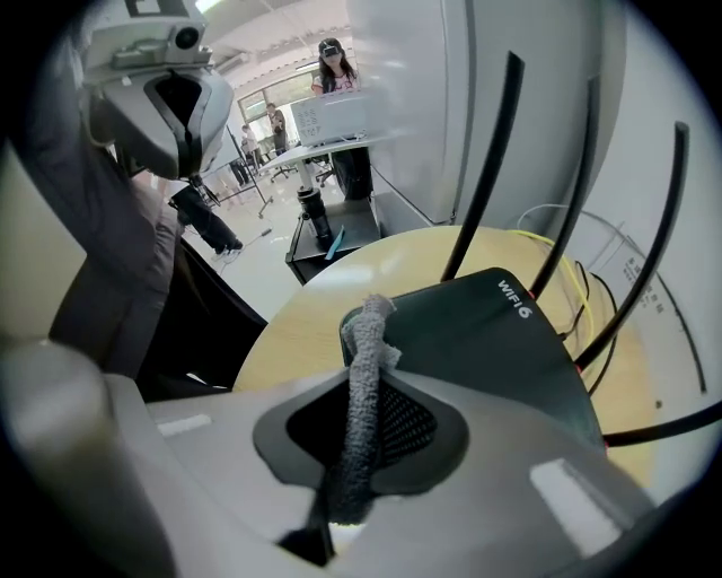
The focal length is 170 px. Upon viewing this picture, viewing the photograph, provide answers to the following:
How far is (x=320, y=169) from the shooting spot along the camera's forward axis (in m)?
2.659

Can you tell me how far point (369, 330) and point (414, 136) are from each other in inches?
14.84

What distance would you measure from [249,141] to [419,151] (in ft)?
13.445

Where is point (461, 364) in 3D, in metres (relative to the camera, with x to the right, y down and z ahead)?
(0.070, 0.055, 0.103)

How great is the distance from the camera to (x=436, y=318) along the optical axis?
0.127m

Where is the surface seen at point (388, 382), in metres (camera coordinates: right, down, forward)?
(0.014, 0.051, 0.084)

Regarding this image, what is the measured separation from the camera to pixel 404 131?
0.967 ft

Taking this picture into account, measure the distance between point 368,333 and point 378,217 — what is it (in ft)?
2.565

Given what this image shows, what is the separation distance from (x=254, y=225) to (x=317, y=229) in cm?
191.8

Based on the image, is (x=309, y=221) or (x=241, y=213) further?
(x=241, y=213)

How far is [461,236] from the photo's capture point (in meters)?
0.133

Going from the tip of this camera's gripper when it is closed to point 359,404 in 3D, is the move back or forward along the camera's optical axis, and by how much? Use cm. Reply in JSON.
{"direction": "back", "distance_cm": 2.8}

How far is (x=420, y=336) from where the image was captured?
12.1cm

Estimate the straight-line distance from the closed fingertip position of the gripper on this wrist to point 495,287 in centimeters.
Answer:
14.3

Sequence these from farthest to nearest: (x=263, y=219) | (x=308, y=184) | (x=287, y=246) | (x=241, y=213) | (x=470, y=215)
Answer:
(x=241, y=213)
(x=263, y=219)
(x=287, y=246)
(x=308, y=184)
(x=470, y=215)

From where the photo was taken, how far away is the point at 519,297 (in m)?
0.123

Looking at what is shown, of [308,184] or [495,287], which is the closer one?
[495,287]

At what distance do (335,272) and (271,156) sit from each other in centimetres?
417.9

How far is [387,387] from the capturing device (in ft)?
0.274

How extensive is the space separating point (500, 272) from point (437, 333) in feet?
0.318

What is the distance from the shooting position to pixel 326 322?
0.632ft

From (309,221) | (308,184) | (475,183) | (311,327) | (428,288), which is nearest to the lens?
(428,288)

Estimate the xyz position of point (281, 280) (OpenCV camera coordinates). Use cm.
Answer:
(-64.7, -4.3, 129.0)

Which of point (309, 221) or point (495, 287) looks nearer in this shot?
point (495, 287)

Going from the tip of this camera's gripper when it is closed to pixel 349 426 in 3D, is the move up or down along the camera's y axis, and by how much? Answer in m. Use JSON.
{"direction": "down", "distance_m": 0.022}

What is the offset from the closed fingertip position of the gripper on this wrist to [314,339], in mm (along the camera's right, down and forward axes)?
(-47, 6, 75)

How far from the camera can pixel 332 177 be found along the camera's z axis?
255.8 centimetres
